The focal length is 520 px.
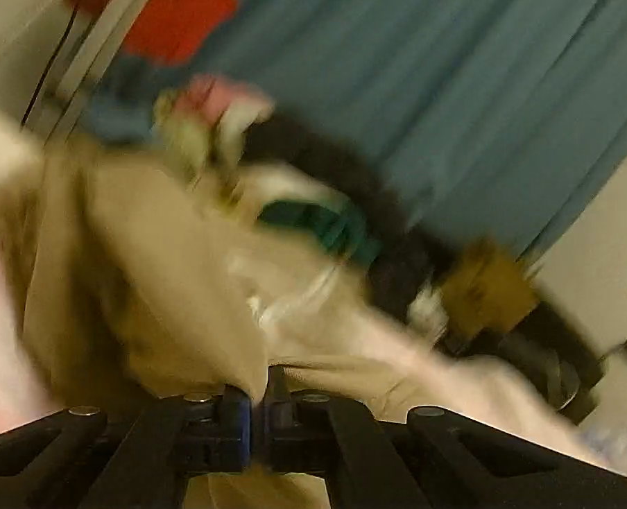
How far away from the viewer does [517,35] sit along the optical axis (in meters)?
1.345

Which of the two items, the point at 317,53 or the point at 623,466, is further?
the point at 317,53

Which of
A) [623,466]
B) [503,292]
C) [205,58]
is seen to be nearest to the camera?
[623,466]

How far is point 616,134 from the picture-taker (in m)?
1.583

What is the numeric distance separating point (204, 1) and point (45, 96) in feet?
1.135

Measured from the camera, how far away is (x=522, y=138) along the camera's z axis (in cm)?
154.5

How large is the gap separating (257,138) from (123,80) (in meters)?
0.414

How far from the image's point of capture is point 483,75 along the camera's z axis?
1.388 meters

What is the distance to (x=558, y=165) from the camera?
5.312ft

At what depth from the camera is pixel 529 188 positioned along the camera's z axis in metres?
1.643

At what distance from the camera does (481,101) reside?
143.1 centimetres

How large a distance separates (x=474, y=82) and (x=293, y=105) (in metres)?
0.538

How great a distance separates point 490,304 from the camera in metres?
1.527

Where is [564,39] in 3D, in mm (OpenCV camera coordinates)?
(797, -648, 1354)

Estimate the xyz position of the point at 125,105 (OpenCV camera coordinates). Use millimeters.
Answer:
(-436, -349, 1108)

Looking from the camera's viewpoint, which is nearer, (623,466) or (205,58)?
(623,466)

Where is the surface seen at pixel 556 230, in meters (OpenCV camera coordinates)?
(0.901, -0.078, 1.743)

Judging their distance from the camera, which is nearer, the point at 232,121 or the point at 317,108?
the point at 232,121

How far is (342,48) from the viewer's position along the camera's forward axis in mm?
1312

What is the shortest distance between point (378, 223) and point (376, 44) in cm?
53.2

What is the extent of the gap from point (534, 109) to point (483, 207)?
371mm

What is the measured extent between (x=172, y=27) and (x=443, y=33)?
807mm

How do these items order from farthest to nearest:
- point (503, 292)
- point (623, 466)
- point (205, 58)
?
point (503, 292) → point (205, 58) → point (623, 466)
